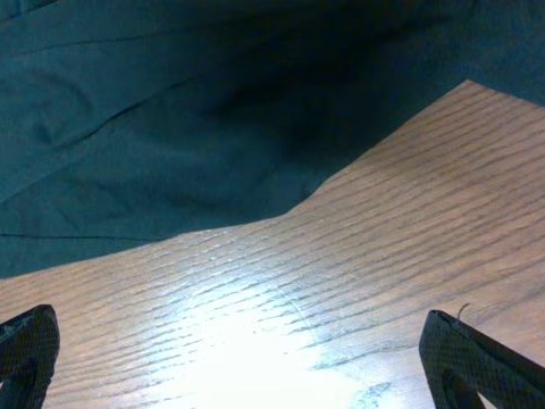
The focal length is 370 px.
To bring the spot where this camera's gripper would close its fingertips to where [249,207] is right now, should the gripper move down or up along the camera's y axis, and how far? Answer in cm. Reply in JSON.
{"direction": "up", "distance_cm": 3.3}

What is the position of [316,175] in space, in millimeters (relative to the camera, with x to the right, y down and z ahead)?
(23, -15, 198)

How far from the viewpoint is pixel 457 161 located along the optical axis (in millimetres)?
193

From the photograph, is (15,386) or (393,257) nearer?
(15,386)

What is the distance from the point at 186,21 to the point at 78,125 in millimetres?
83

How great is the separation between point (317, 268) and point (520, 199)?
0.11 metres

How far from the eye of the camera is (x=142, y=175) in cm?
20.0

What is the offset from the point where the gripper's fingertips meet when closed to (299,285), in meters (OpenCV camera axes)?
(0.023, 0.010, 0.108)

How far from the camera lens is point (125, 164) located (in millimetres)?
199

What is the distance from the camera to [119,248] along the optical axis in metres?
0.21

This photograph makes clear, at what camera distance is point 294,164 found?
0.20m

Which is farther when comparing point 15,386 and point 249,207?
point 249,207

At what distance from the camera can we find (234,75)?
195 millimetres

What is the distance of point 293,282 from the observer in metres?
0.20

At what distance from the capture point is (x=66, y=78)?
19.5 centimetres

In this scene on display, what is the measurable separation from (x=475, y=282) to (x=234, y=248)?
0.411 ft

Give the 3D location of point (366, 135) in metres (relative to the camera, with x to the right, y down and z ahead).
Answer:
(0.048, -0.035, 0.195)

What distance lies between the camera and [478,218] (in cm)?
19.4

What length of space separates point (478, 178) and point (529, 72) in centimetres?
5.5

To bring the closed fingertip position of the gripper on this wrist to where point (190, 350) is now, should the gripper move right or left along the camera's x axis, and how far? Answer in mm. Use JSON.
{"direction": "left", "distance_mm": 39}

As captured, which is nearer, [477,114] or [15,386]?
[15,386]

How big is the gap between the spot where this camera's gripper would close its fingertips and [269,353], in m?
0.12

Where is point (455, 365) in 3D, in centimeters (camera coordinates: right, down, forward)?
(4.0, 3.6, 8.5)

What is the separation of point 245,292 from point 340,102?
11.4cm

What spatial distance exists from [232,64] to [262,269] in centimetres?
11.2
